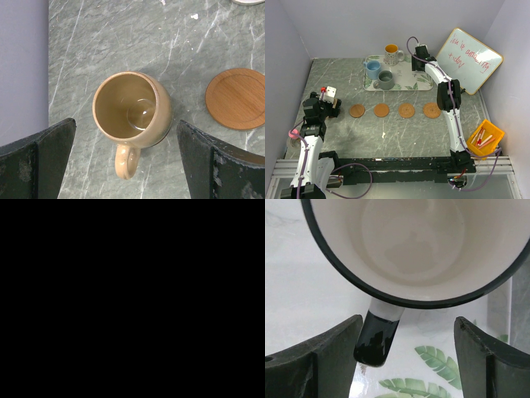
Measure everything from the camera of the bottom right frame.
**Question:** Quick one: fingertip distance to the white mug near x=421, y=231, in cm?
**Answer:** 5.9

